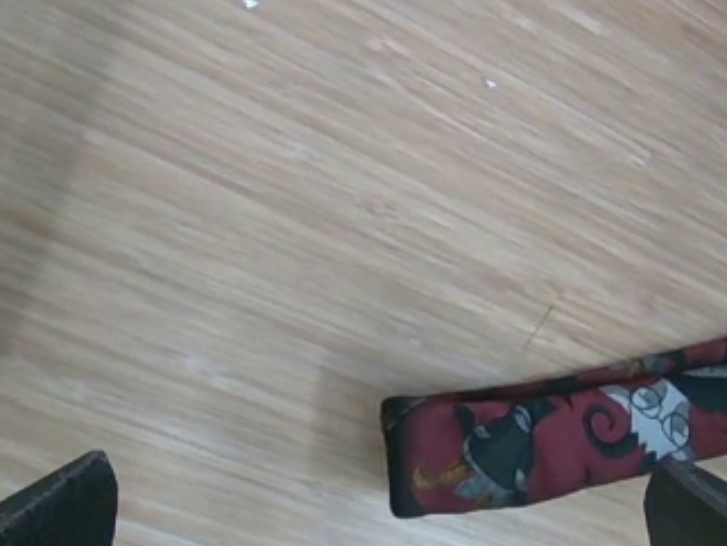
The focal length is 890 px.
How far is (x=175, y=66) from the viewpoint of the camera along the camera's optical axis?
273 mm

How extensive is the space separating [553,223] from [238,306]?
0.369 feet

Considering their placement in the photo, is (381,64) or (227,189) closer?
(227,189)

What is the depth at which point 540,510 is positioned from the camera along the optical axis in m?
0.292

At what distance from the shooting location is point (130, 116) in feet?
0.877

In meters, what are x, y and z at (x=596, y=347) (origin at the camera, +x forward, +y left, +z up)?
(0.307, -0.082, -0.026)

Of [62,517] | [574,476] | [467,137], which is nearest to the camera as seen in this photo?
[62,517]

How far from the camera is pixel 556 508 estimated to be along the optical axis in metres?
0.294

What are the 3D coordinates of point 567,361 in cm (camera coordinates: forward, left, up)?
(30.2, -7.0, -3.1)

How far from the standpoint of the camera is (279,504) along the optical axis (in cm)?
26.6

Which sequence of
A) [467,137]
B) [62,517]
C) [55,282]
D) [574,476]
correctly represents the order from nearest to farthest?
1. [62,517]
2. [55,282]
3. [574,476]
4. [467,137]

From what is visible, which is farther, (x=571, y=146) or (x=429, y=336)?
(x=571, y=146)

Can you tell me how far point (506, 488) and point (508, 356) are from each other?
0.170ft

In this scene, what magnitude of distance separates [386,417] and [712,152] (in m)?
0.163

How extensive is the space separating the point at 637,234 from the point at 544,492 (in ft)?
0.339

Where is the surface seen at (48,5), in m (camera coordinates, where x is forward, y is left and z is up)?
(0.264, 0.088, 0.075)

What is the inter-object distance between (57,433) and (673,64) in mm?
247

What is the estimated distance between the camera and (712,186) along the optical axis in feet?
1.081

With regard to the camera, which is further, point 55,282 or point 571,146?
point 571,146

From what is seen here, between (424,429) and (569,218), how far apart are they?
3.98 inches

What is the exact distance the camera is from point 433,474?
250 millimetres

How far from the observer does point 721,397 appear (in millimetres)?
307

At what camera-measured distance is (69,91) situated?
26.3cm
